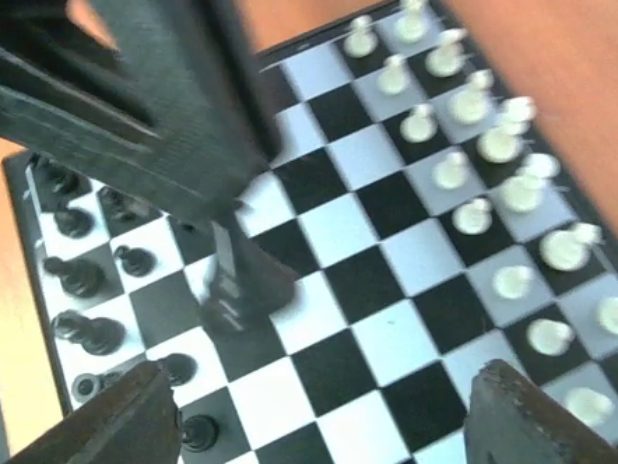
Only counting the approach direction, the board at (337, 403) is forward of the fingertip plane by 11.5 centimetres.
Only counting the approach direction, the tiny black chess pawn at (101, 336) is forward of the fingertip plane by 13.2 centimetres.
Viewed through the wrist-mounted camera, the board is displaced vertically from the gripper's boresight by 12.4 centimetres down.
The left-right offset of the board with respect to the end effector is 0.7 centimetres right.
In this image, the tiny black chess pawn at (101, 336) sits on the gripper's left.
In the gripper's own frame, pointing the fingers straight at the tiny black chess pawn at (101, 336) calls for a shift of 10.5 centimetres left and 10.1 centimetres down.
